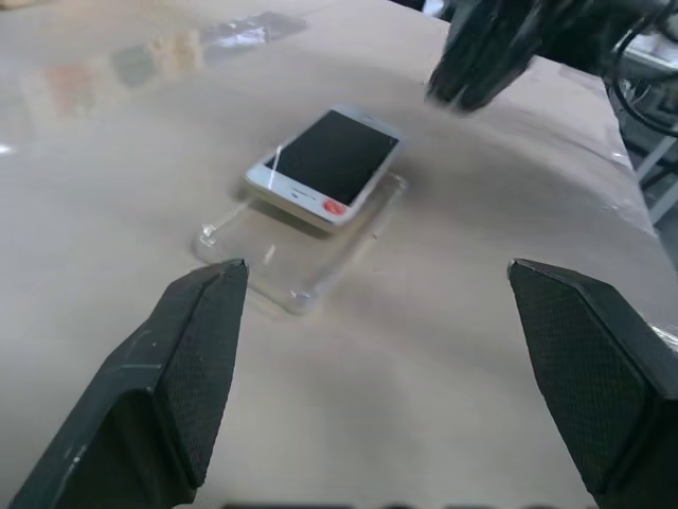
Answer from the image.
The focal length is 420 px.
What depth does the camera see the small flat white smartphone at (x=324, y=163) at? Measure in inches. 8.8 inches.
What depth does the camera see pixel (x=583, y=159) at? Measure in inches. 13.6 inches.
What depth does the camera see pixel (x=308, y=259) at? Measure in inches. 7.3 inches.
